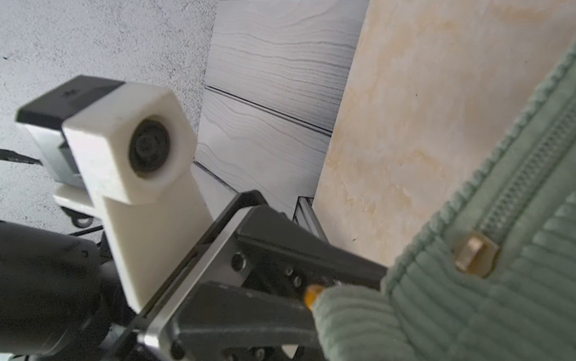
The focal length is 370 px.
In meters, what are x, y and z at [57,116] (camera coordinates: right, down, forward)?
(-0.068, -0.018, 0.120)

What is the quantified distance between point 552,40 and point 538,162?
0.753 ft

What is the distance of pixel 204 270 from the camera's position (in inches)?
5.78

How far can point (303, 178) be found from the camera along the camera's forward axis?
718 millimetres

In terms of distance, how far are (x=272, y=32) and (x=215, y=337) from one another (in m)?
0.542

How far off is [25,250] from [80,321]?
1.64 inches

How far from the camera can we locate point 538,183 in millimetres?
73

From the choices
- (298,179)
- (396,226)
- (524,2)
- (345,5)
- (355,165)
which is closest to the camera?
(524,2)

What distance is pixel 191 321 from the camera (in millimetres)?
135

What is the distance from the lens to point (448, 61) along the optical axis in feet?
1.134

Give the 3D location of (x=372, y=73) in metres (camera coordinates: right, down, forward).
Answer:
(0.121, -0.139, 0.501)

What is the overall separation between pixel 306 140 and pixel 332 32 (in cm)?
18.5

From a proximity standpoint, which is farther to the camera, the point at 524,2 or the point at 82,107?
the point at 524,2

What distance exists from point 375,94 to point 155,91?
0.398 m

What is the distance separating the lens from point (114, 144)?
11.8cm

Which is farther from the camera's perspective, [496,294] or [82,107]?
[82,107]

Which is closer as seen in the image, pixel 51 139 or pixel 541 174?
pixel 541 174

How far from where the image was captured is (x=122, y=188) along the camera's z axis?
0.410 feet

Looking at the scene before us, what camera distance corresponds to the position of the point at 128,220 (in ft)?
0.462

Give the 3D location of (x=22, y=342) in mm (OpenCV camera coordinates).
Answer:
(-118, 67, 185)

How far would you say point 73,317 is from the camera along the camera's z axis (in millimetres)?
193

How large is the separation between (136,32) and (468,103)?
0.502 meters

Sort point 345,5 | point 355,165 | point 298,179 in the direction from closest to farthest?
1. point 355,165
2. point 345,5
3. point 298,179
